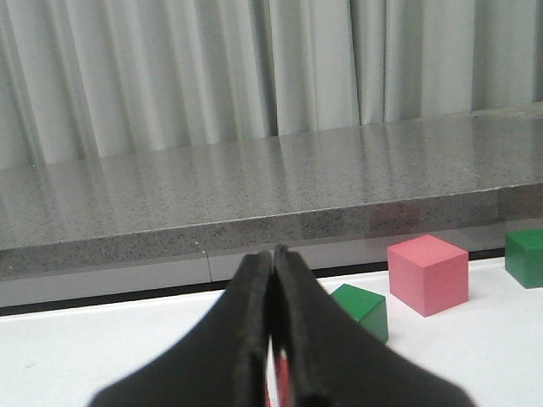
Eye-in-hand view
(1) Which sits further from the lens, the green cube at (361, 309) or the spot at pixel (412, 17)? Tell me briefly.
Solution: The spot at pixel (412, 17), by depth.
(2) Which sits further from the lens, the spot at pixel (339, 289) or the spot at pixel (145, 82)? Tell me briefly.
Solution: The spot at pixel (145, 82), by depth.
(3) Which sits further from the lens, the spot at pixel (32, 60) or the pink cube at (427, 272)? Tell me briefly.
Solution: The spot at pixel (32, 60), by depth.
(4) Which sits further from the lens, the spot at pixel (506, 101) or the spot at pixel (158, 265)? Tell me briefly.
Solution: The spot at pixel (506, 101), by depth.
